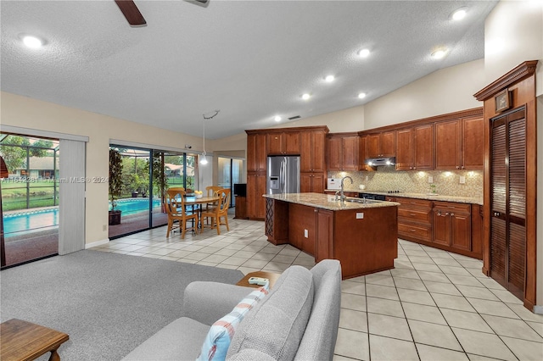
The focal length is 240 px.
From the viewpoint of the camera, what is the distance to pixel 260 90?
14.0ft

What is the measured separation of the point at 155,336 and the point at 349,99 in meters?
5.84

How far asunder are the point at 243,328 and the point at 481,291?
3.19 meters

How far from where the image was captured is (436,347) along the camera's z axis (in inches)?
71.7

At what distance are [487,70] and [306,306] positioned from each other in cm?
390

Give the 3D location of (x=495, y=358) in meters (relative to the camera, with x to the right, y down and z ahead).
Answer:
(1.58, 1.26, 1.71)

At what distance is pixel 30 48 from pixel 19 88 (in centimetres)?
122

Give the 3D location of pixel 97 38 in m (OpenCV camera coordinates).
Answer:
(-1.67, -1.37, 2.33)

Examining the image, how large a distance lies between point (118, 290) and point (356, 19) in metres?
4.07

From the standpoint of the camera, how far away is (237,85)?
389 cm

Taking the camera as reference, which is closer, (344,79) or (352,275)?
(352,275)

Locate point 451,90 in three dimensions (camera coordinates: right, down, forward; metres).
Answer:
(3.34, -1.68, 4.49)

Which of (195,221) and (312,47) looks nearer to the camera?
(312,47)

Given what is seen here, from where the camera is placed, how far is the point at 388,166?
18.7 ft

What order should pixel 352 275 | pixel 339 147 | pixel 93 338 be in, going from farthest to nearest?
pixel 339 147 → pixel 352 275 → pixel 93 338

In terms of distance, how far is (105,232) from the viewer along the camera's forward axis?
460cm

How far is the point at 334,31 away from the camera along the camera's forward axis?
2879 mm

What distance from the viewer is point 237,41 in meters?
2.71

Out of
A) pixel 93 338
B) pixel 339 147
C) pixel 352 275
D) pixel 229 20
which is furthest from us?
pixel 339 147

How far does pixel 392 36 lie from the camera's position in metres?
3.19

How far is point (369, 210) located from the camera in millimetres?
3152

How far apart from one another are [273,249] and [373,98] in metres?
4.45

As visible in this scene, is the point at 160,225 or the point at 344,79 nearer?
the point at 344,79
